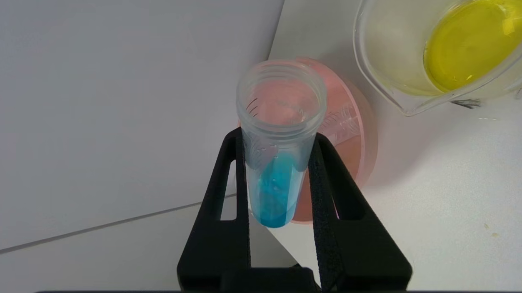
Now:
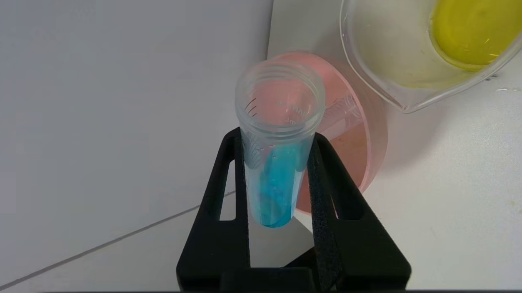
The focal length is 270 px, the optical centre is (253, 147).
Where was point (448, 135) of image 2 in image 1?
[432, 157]
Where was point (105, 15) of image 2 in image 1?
out of view
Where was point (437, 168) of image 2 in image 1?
[420, 188]
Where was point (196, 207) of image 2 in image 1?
[174, 208]
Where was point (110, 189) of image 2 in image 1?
[90, 173]
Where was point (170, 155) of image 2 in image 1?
[158, 149]
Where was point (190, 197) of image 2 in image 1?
[170, 197]
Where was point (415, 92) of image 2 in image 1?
[416, 97]
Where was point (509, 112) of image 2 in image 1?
[488, 139]
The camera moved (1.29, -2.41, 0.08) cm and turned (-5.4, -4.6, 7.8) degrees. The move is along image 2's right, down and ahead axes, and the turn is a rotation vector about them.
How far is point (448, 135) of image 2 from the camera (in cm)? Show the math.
Match in image 1: (432, 157)
Lens distortion: small
Without the rotation = (432, 157) rotated by (5.4, 4.6, -7.8) degrees = (464, 104)
Disparity in y = 104 − 135 = -31 px
Pixels from centre = 104 − 147 = -43 px
Depth = (focal length × move down − pixels from centre × move ahead) / disparity = (270 × (-2.41) − (-43) × 0.08) / (-31) = (-650.7 − (-3.44)) / (-31) = -647.26 / (-31) = 20.9 cm
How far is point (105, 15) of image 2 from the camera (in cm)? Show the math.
Match in image 1: out of view, so can't triangulate
Estimated depth ≈ 22.3 cm
